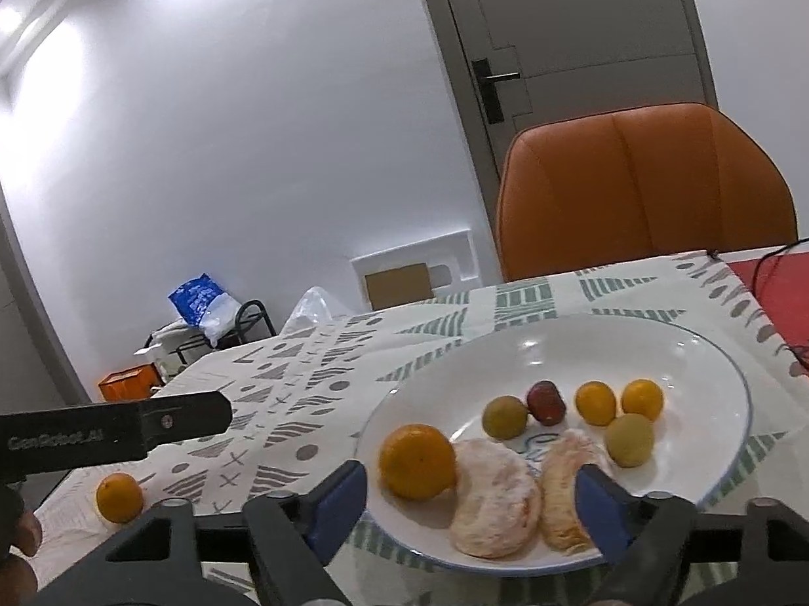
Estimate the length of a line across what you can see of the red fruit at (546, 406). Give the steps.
Real span ≈ 2.7 cm
Opposite edges: (535, 383), (555, 424)
Span in pixels = √((555 - 535)² + (424 - 383)²) = 46 px
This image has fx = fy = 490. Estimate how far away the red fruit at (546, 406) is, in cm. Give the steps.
Distance = focal length · real span / span in pixels = 490 · 2.7 / 46 = 28.8 cm
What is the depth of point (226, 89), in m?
1.53
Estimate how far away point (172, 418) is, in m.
0.17
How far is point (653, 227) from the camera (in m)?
0.73
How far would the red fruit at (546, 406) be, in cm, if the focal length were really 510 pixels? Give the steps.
Distance = focal length · real span / span in pixels = 510 · 2.7 / 46 = 29.9 cm
